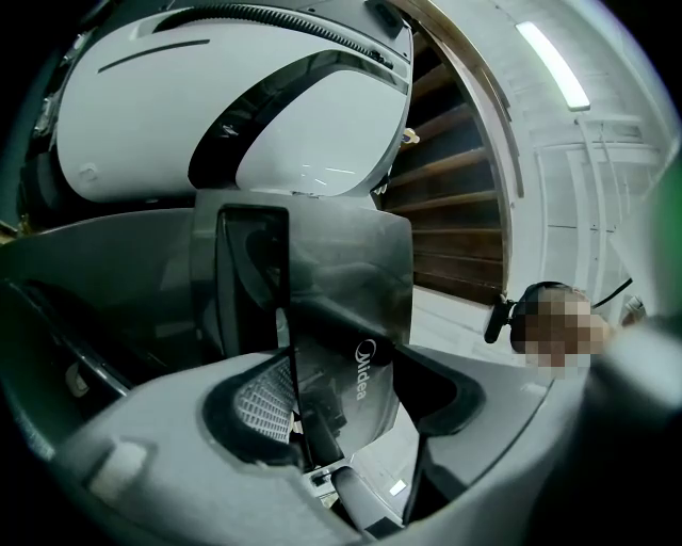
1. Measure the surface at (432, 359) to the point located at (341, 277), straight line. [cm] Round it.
About 6 cm.
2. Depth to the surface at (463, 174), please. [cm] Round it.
That's 91 cm.
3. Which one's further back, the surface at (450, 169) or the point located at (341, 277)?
Looks like the surface at (450, 169).
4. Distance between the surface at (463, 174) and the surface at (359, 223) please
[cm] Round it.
Approximately 134 cm.
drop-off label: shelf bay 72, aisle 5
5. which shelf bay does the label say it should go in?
shelf bay 72
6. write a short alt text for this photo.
a fisheye view of a glossy midea-branded surface between gripper parts, with white and dark casings, a wooden slatted structure and a person with a blurred face nearby.
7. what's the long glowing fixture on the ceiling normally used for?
it's normally used to light up the room.
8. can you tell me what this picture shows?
it's a warped wide-angle view of a shiny panel with a brand logo, pale rounded casings, brown wooden slats, a ceiling light and someone whose face is pixelated.
